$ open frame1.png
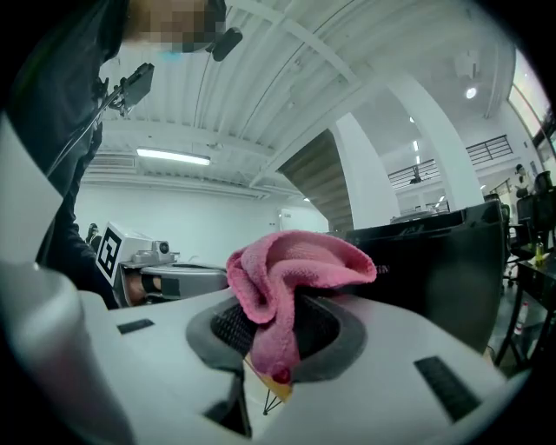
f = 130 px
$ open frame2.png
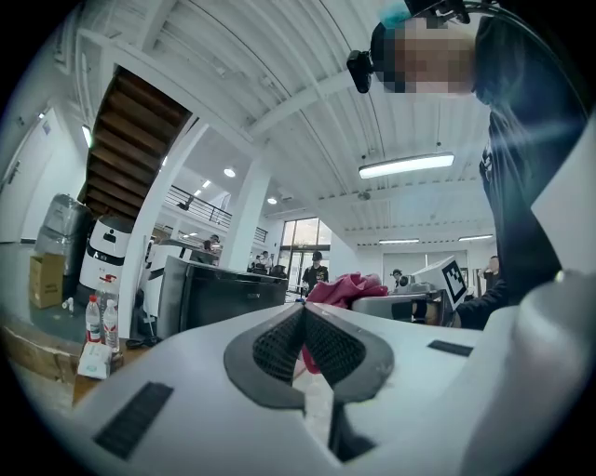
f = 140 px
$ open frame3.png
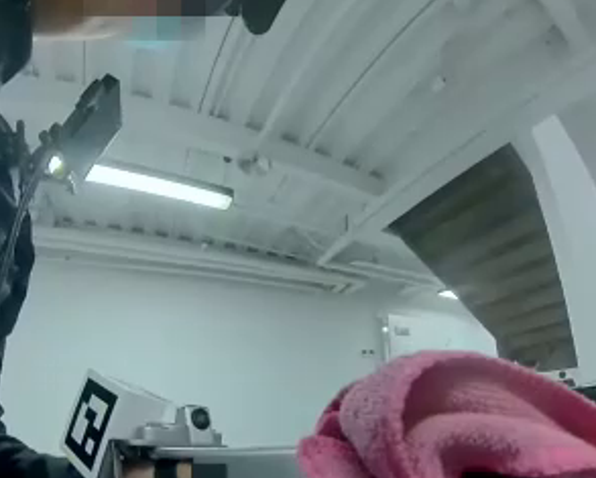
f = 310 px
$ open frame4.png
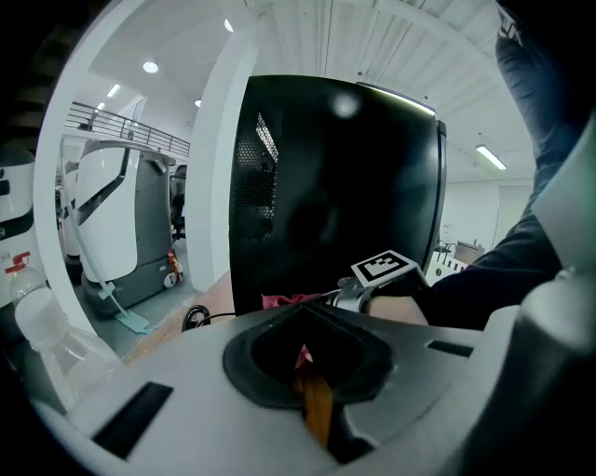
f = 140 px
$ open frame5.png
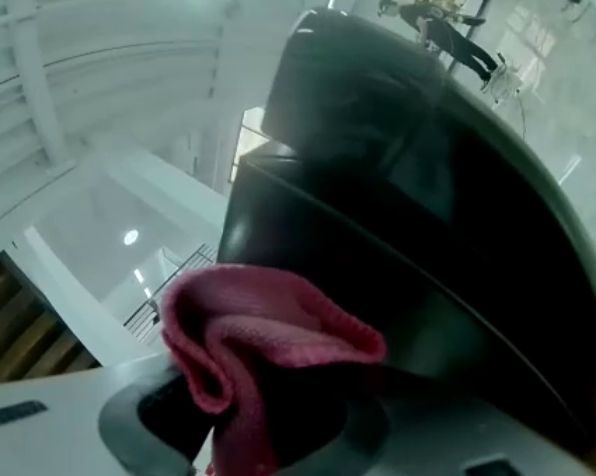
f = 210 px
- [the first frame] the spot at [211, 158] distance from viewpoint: 240 cm.
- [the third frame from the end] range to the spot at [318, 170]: 232 cm.
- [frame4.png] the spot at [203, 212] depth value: 85 cm.
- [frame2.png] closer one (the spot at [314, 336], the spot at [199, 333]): The spot at [199, 333].
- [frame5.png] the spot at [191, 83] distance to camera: 181 cm.
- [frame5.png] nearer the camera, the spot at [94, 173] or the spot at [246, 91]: The spot at [94, 173].
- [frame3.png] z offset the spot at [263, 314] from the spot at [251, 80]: 152 cm.
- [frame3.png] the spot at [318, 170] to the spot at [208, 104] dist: 84 cm.
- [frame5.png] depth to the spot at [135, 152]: 114 cm.
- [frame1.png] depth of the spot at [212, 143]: 161 cm.
